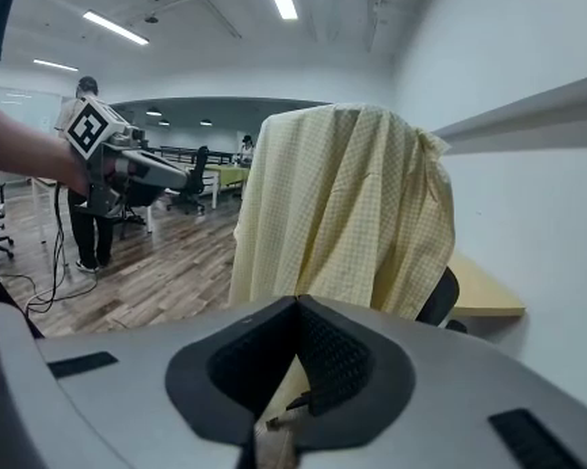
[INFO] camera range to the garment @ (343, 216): 24.7 centimetres
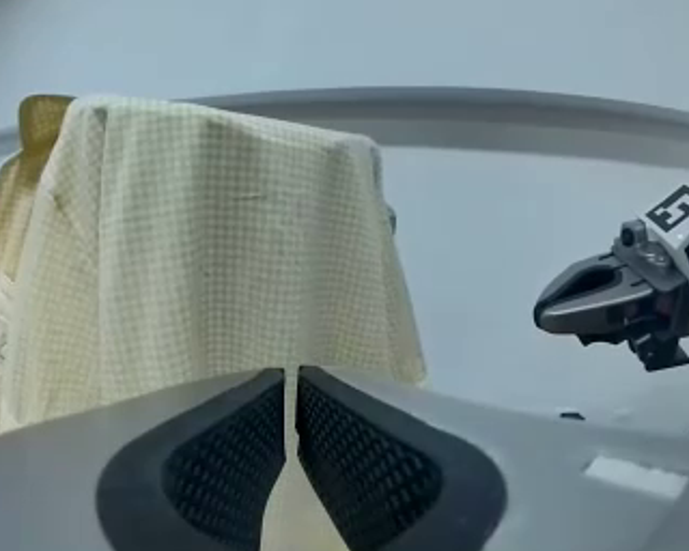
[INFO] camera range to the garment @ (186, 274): 19.3 centimetres
